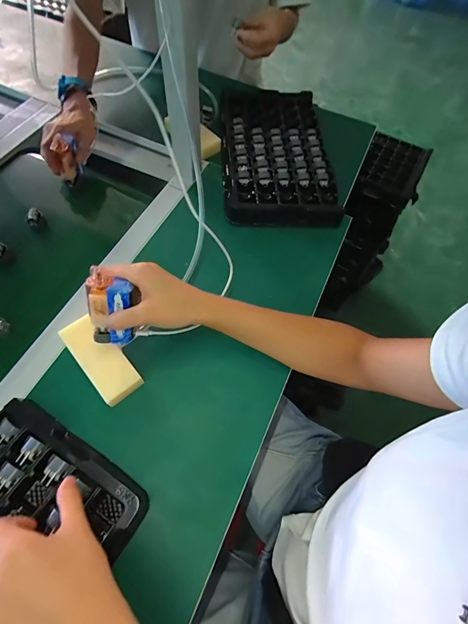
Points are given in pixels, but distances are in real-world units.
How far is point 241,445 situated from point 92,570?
20.2cm

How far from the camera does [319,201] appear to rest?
566 mm

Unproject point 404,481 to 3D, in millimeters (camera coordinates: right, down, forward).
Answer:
(137, 136, 257)

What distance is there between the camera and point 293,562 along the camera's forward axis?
0.397 meters

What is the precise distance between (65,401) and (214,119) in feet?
2.015

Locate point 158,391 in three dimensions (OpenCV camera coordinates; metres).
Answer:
(-0.101, 0.106, 0.429)

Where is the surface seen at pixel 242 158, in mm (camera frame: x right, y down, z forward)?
(16, -289, 606)

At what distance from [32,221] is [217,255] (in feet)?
1.059

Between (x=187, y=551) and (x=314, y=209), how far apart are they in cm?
51.6

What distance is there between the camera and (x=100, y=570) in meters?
0.276

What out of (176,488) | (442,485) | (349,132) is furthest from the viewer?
(349,132)

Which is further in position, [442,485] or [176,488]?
[176,488]

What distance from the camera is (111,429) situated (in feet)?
1.323

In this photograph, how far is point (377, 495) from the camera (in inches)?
10.94

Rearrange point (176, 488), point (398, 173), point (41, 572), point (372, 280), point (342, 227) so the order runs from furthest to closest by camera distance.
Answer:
point (372, 280) > point (398, 173) > point (342, 227) > point (176, 488) > point (41, 572)

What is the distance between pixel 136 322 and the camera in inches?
14.24

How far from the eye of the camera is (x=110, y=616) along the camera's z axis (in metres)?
0.259

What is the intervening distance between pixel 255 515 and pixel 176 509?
0.209 meters

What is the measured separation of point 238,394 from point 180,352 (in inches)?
3.83

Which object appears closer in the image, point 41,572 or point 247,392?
point 41,572

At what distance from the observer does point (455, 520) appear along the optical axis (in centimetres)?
21.2

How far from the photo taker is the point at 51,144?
20.54 inches

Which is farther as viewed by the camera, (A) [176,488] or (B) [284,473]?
(B) [284,473]
